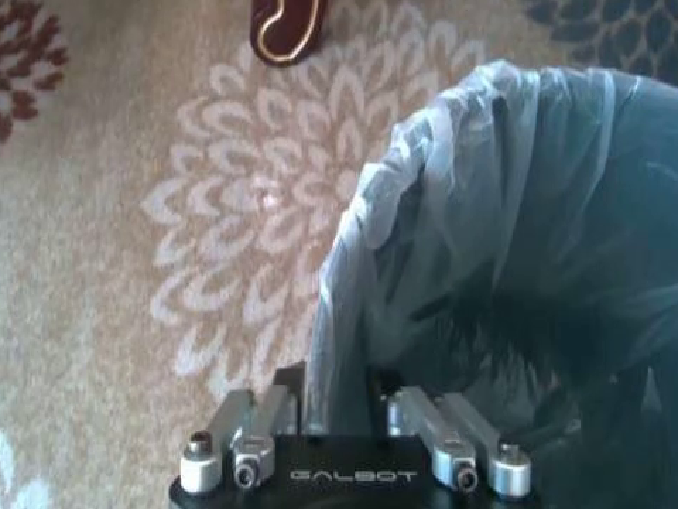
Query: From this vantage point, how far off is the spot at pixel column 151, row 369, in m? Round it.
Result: 0.43 m
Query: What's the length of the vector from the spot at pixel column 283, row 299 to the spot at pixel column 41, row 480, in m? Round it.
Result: 0.25 m
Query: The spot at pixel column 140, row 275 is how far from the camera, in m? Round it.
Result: 0.47 m
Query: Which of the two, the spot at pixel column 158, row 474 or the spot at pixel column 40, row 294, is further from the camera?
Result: the spot at pixel column 40, row 294
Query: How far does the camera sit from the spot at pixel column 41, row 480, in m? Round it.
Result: 0.40 m
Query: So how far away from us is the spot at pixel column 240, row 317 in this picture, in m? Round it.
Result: 0.45 m
